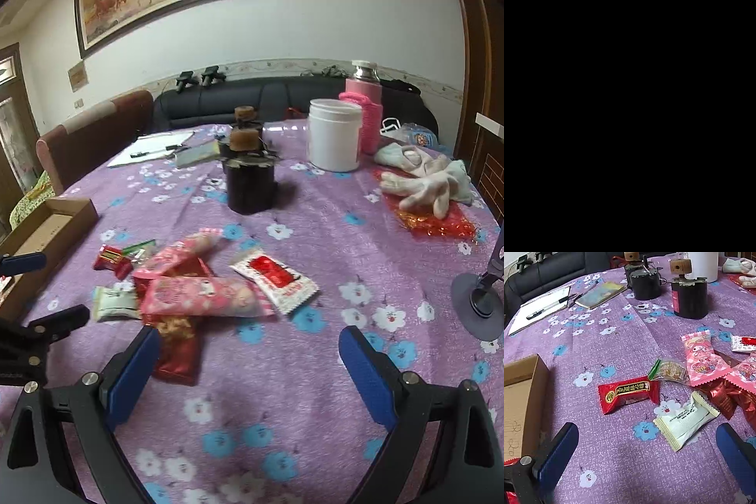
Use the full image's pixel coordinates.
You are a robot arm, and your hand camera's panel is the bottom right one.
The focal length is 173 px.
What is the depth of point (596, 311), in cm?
32.7
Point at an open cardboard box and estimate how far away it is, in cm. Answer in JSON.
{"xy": [507, 405], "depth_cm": 19.7}
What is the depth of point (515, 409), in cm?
19.1
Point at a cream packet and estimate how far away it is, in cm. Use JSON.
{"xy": [685, 423], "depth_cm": 14.5}
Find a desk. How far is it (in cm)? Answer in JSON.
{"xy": [621, 483], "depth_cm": 13.0}
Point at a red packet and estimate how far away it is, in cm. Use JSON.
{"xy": [628, 394], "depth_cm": 17.1}
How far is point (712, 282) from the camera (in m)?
0.355
